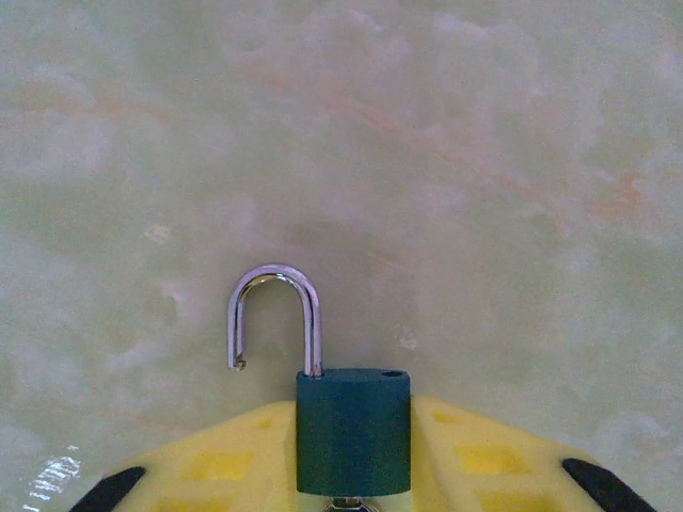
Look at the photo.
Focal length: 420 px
In this picture, how far from the camera is the dark green padlock at pixel (352,428)? Reply in plain English. Answer: The camera is 82 mm from the dark green padlock at pixel (352,428).
In this picture, how far from the camera is the tabletop at pixel (480,160)? Reply in plain English. Answer: The camera is 101 mm from the tabletop at pixel (480,160).
In this picture, how far from the camera is point (648,204)? Reply in plain English. Answer: The camera is 104 mm from point (648,204).
In this picture, how far from the camera is point (358,362)? Reply in plain English. Answer: The camera is 97 mm from point (358,362).
In this picture, how far from the camera is point (605,132)? Reply in plain English. Answer: The camera is 104 mm from point (605,132).
In this picture, how far from the camera is point (423,233)? Reply in plain English. Answer: The camera is 99 mm from point (423,233).
Report the depth value at point (218,414). Reply in plain English. Answer: Roughly 94 mm from the viewpoint.
How far apart are the dark green padlock at pixel (352,428) and point (358,362) in real space, point to point? Reply in plain English. Answer: roughly 17 mm
